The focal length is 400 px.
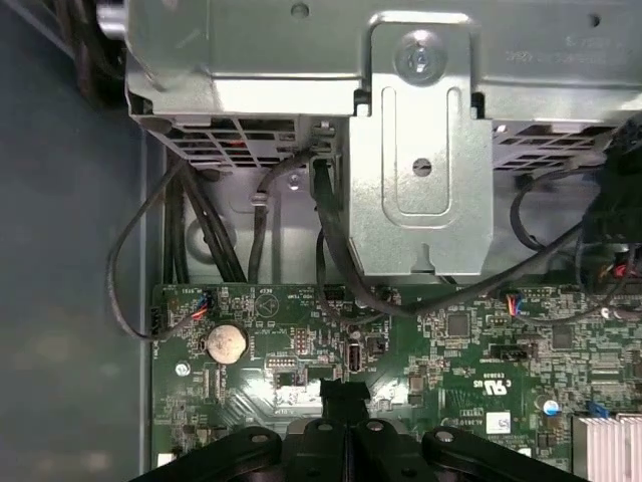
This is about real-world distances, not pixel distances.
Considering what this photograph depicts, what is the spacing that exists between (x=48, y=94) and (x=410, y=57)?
120 millimetres

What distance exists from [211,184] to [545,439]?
233 millimetres

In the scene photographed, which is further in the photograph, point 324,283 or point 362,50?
point 324,283

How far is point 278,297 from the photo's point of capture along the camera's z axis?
21.1cm

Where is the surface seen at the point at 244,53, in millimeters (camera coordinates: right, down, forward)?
(-25, -63, 129)

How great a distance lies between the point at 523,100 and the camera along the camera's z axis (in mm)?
136

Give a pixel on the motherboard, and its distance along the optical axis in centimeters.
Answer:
(451, 351), 21.4 centimeters

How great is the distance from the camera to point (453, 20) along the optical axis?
0.435 feet

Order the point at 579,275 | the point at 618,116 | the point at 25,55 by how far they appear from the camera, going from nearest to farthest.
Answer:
1. the point at 25,55
2. the point at 618,116
3. the point at 579,275

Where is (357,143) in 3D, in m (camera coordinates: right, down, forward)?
(0.012, -0.034, 0.131)

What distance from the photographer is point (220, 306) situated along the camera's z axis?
0.688 feet

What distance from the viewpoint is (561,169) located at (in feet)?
0.69

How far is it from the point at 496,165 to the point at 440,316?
86 millimetres

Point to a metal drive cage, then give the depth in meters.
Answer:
(421, 151), 0.132 meters

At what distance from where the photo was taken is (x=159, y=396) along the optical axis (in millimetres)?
208

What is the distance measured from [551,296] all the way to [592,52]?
0.424 feet

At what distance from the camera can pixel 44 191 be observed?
12.6cm

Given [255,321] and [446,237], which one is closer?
[446,237]

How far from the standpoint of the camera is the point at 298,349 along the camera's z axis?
0.21 meters
